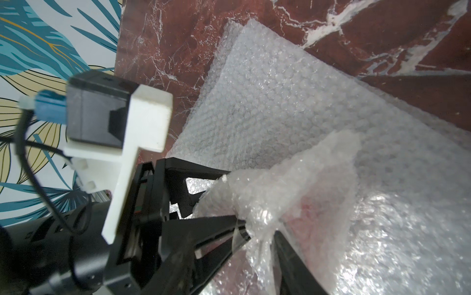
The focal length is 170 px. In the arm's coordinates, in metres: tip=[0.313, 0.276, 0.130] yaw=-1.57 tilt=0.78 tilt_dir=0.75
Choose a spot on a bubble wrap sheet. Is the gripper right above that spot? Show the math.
Bubble wrap sheet: at (275, 99)
Going straight down, the gripper lands at: (287, 200)
Error right in the image ~ -0.011 m
Error up in the image ~ 0.109 m
Image right, in the arm's axes = (cos(yaw), sin(yaw)) = (cos(-1.57), sin(-1.57)) = (0.001, -1.000)
Image up, in the arm's axes = (-sin(yaw), cos(yaw)) = (1.000, 0.001)
Move = error right * image right + error up * image up = -0.011 * (0.001, -1.000) + 0.109 * (1.000, 0.001) = (0.109, 0.011) m
Goal = tip + move = (0.313, 0.276) + (0.109, 0.011) = (0.422, 0.287) m
Distance to move = sqrt(0.109**2 + 0.011**2) = 0.110 m
Lined up (within 0.02 m)? 0.110 >= 0.02, so no
